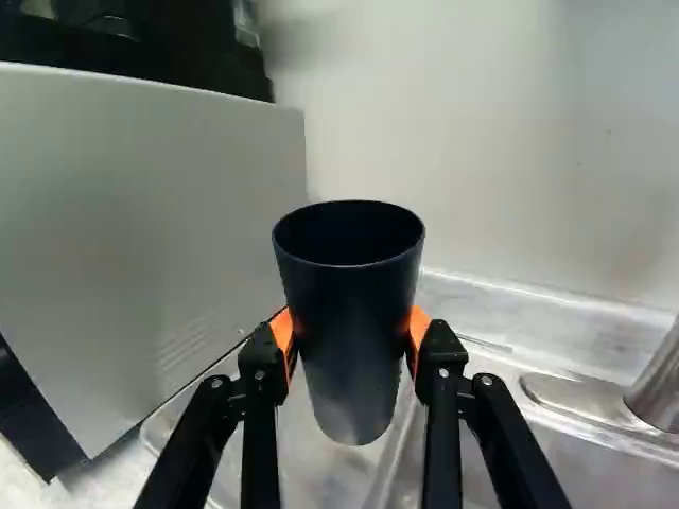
Query: What's the camera's distance to the spot at pixel x=598, y=468? Give it in cm.
Result: 26.2
Query: Is the spot at pixel x=619, y=460 more than 10 centimetres from where the picture was taken?
Result: yes
Query: Depth check: is the spot at pixel x=208, y=138 in front of the spot at pixel x=420, y=414 from the camera's point of view?
Result: yes
Query: How far away does the spot at pixel x=326, y=182 sit from the point where this was shot? Give it in cm.
Result: 46.8
Query: What's the depth of the spot at pixel x=492, y=291 in this frame? Give it in cm.
Result: 38.3
